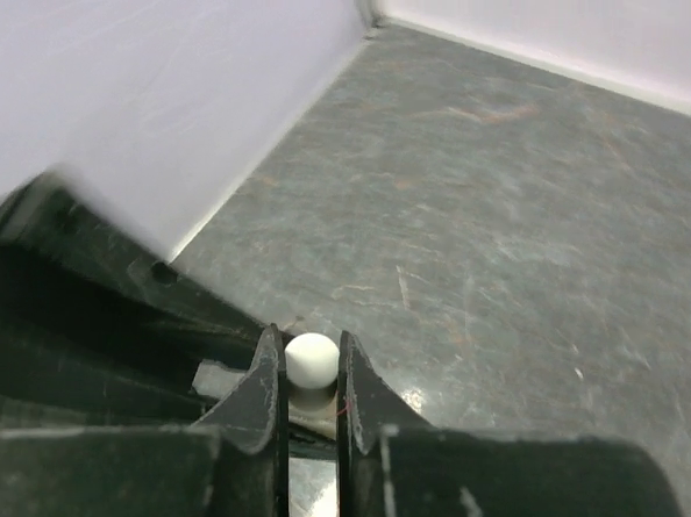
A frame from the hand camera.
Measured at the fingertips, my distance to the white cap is 1.0 inches.
